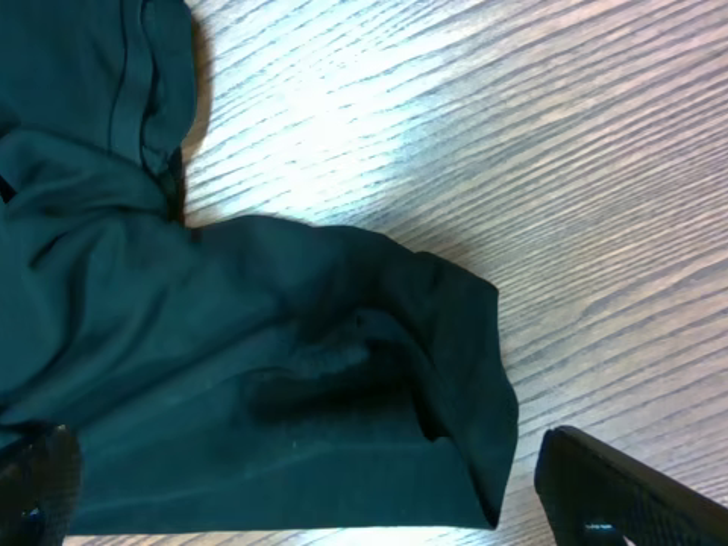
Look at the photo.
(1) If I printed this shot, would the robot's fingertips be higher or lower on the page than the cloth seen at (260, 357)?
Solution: Lower.
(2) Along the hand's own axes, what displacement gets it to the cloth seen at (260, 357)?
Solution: Left 0.026 m, down 0.076 m, forward 0.143 m.
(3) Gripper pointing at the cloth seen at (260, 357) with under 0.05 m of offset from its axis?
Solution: No.
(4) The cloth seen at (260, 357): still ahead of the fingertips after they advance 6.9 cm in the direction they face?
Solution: Yes.
